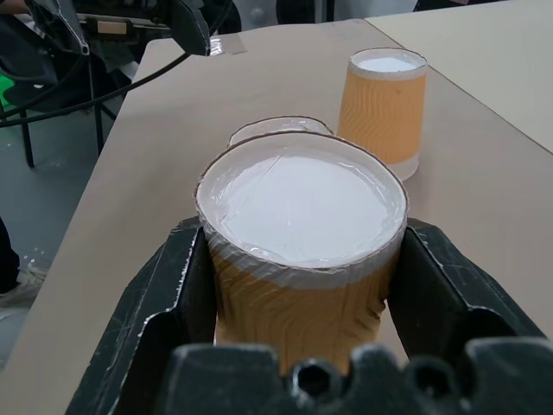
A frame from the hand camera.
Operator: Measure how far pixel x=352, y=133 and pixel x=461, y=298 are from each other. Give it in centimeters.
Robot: 20.1
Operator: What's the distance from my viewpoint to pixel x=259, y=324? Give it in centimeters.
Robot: 7.9
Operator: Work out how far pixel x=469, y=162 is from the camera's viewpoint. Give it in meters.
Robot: 0.294
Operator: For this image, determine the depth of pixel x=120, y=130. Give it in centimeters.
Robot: 37.9
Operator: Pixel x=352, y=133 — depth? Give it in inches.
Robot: 9.8
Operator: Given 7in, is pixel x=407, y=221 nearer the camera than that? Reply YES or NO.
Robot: YES
